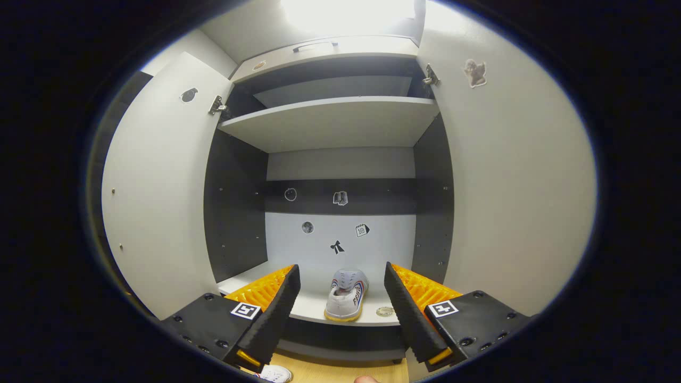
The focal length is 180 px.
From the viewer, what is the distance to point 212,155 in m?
0.291

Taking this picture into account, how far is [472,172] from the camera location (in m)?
0.159

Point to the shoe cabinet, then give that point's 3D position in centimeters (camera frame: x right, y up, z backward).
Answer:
(330, 122), at (-2.7, 18.2, -34.3)

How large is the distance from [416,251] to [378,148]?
364mm

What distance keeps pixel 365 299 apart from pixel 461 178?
0.333 metres

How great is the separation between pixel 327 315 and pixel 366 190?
14.76 inches

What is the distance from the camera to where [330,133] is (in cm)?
40.2

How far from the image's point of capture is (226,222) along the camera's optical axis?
0.345m

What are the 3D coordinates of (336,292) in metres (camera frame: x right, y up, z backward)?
(-0.011, -0.205, -0.269)

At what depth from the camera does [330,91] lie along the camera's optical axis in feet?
1.342

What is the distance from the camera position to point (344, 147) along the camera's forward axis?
1.636 feet

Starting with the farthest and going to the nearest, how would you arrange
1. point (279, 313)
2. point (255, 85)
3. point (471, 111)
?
point (255, 85), point (471, 111), point (279, 313)

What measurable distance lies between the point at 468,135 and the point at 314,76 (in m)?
0.392

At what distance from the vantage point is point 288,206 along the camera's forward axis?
51.2cm

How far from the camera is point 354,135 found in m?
0.410

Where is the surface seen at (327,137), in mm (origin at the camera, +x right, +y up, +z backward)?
(-39, 175, -425)

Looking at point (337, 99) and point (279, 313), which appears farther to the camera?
point (337, 99)

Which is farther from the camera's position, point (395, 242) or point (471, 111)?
point (395, 242)
